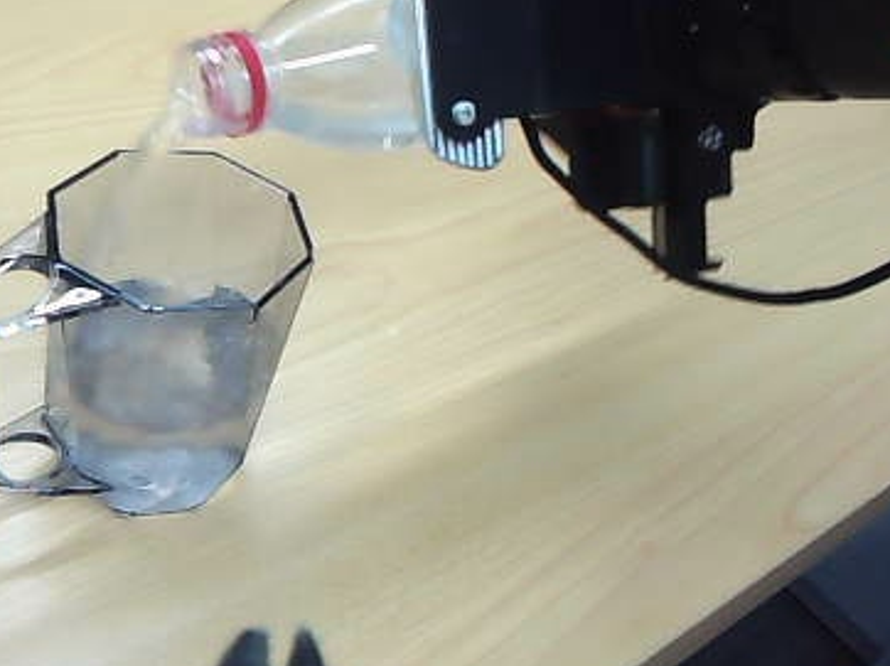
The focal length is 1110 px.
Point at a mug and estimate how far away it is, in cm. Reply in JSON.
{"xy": [175, 256], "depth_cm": 37.4}
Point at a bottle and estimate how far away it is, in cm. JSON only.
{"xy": [328, 67], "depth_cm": 34.0}
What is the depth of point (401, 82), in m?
0.340
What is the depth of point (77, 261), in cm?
33.6
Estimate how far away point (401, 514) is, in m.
0.402
